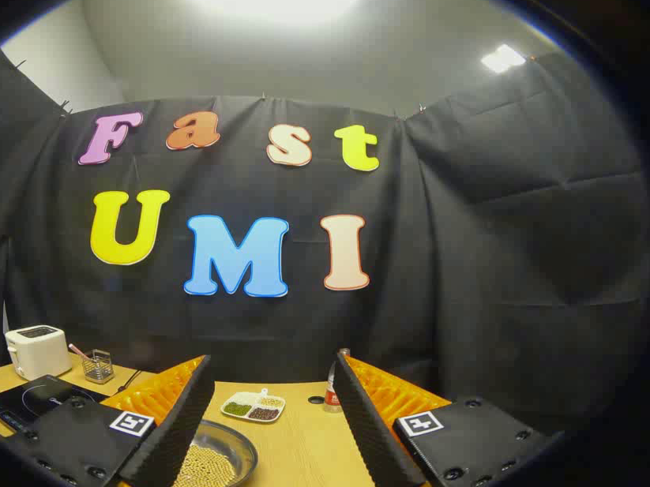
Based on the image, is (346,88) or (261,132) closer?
(261,132)

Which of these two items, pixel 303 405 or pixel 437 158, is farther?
pixel 437 158

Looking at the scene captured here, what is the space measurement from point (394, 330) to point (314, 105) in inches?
48.33

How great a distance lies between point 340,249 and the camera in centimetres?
94.4

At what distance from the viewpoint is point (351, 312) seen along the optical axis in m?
0.910

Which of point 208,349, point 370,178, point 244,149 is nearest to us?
point 208,349

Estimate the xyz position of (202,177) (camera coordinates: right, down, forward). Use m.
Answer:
(-0.458, -0.293, 0.864)

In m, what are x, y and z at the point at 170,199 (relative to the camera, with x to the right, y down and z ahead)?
(-0.565, -0.196, 0.810)

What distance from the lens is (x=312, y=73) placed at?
6.222ft

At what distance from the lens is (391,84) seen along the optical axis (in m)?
2.007

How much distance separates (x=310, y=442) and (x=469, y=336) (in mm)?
624

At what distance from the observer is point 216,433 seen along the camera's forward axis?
1.263ft

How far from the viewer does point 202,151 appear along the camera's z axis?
2.916 feet

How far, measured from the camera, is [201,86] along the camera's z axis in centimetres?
177.7

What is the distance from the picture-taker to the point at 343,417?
1.746 ft

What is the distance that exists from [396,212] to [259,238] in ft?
1.842

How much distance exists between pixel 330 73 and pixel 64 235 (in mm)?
2485
